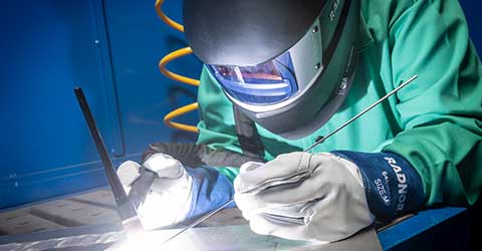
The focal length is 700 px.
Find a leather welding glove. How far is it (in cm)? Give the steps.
Pixel: (314, 196)
Edge pixels: (236, 198), (419, 198)
Apparent size = 419 - 236 = 183 px
Physical size ≈ 21.6 cm
Distance from the camera = focal length * physical size / apparent size = 700 * 21.6 / 183 = 82.6 cm
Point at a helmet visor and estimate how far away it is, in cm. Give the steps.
Pixel: (258, 80)
Edge pixels: (218, 81), (295, 80)
Apparent size = sqrt((295 - 218)^2 + (81 - 80)^2) = 77 px
Physical size ≈ 11.1 cm
Distance from the camera = focal length * physical size / apparent size = 700 * 11.1 / 77 = 100.9 cm
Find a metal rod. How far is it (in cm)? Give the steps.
Pixel: (307, 150)
Edge pixels: (163, 244), (416, 75)
Apparent size = sqrt((416 - 163)^2 + (244 - 75)^2) = 304 px
Physical size ≈ 37.6 cm
Distance from the camera = focal length * physical size / apparent size = 700 * 37.6 / 304 = 86.6 cm
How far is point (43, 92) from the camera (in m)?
1.504
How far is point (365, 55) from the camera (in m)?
1.056
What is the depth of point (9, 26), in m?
1.448
